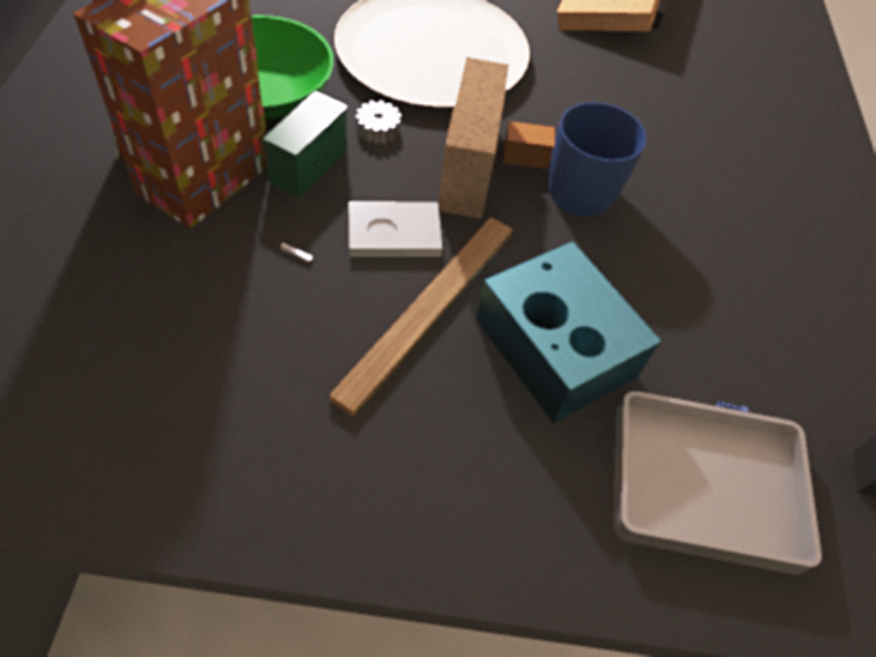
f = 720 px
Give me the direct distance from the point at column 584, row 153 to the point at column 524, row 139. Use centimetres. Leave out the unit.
10.6
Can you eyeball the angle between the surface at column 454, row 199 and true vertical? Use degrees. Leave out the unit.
0
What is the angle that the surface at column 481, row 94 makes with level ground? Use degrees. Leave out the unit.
0
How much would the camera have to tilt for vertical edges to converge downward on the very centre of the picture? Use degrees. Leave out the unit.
35
